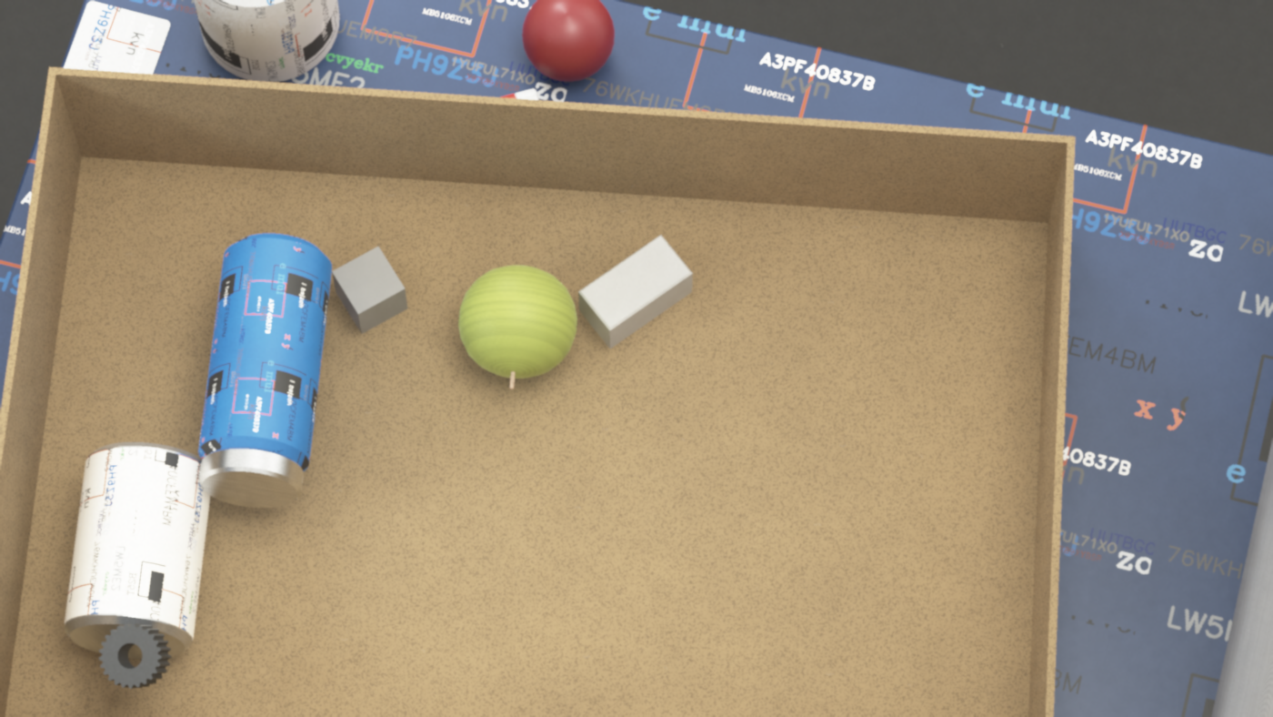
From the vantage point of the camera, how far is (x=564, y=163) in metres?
2.40

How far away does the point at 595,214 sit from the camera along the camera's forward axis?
2434 millimetres

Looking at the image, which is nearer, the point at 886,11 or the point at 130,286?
the point at 130,286

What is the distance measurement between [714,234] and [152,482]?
15.01 inches

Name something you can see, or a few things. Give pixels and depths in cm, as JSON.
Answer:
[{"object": "jar", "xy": [264, 370], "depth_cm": 230.2}, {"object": "gear", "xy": [121, 661], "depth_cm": 224.9}]

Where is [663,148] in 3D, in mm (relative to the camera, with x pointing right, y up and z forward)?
(16, 124, 2373)

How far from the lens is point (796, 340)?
2.40m

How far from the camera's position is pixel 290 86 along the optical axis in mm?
2336

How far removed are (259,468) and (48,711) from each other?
19.3cm

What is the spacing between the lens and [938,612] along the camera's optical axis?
2.34m

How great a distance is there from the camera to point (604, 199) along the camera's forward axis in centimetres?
243.8

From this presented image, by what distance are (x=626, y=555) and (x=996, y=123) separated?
36.1 centimetres

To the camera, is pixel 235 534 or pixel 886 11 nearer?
pixel 235 534

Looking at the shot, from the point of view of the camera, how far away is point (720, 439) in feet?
7.81

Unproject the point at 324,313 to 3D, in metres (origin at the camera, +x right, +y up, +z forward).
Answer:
(-0.183, 0.026, 2.346)

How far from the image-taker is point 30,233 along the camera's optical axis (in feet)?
7.55

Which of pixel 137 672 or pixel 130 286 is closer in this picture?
pixel 137 672

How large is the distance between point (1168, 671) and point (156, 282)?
64.7cm
